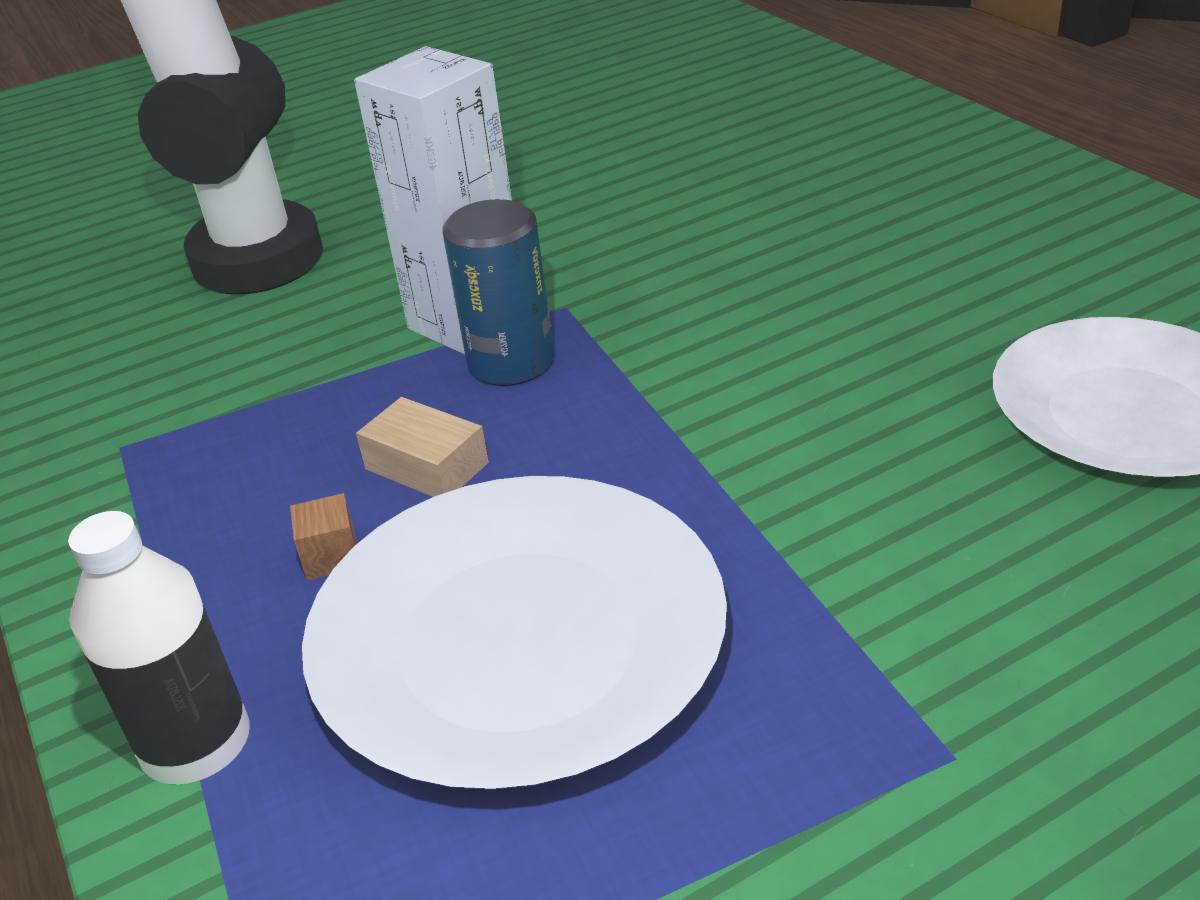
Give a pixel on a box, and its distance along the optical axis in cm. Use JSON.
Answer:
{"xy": [431, 169], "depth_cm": 86.3}

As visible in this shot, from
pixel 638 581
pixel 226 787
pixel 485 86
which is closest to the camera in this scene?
pixel 226 787

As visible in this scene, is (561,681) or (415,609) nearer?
(561,681)

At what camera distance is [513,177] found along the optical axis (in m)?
1.193

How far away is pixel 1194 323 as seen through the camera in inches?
35.81

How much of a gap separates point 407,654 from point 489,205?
1.108 feet

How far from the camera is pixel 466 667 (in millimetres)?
704

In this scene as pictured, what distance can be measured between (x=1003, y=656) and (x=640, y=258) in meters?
0.497

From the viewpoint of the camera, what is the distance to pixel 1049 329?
88.4 centimetres

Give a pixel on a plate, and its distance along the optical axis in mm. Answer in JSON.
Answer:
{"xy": [514, 632], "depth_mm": 721}

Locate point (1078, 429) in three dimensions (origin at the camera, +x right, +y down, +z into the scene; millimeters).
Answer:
(314, -13, 821)

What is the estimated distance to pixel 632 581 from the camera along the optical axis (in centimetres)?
74.2

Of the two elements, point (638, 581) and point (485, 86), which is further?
point (485, 86)

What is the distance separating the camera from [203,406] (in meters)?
0.937

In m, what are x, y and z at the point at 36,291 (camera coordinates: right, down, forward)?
(-0.494, -0.139, 1.099)

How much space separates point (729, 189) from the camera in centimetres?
113.6

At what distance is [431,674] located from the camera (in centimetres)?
70.2

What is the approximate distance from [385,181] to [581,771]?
481 millimetres

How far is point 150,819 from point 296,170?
2.513 ft
